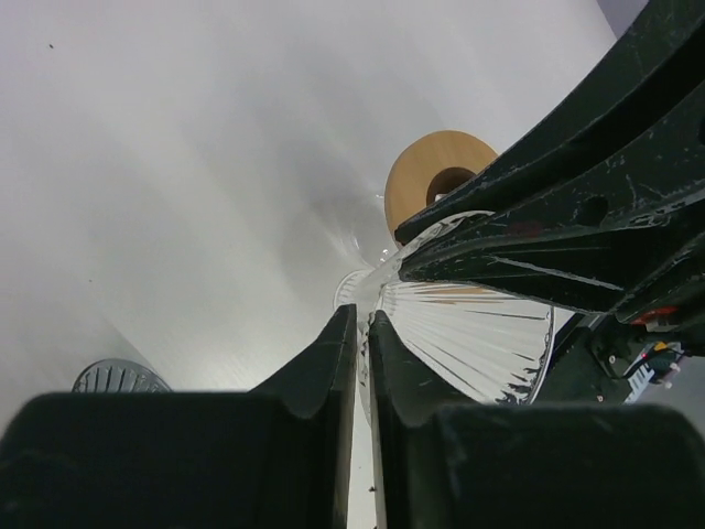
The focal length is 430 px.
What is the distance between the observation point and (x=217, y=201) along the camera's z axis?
40.6 cm

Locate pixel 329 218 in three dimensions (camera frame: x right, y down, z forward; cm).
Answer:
(-2.9, -4.8, 44.6)

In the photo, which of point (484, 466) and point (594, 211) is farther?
point (594, 211)

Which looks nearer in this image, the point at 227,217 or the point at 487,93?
the point at 227,217

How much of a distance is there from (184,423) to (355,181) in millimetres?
439

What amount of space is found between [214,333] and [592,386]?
473 millimetres

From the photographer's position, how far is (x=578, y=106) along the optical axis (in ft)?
0.389

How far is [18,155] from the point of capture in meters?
0.349

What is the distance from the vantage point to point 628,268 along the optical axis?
0.448ft

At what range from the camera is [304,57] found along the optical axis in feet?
1.479

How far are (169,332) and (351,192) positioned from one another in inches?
8.87

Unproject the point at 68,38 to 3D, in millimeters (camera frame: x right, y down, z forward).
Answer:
(-252, -197, 370)

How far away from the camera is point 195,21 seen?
1.350ft

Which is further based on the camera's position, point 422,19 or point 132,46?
point 422,19

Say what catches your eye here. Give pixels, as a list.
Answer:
- dripper [474,331]

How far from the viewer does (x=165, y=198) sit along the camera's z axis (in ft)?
1.275

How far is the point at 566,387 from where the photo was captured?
1.771ft

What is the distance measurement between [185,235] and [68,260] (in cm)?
9.5
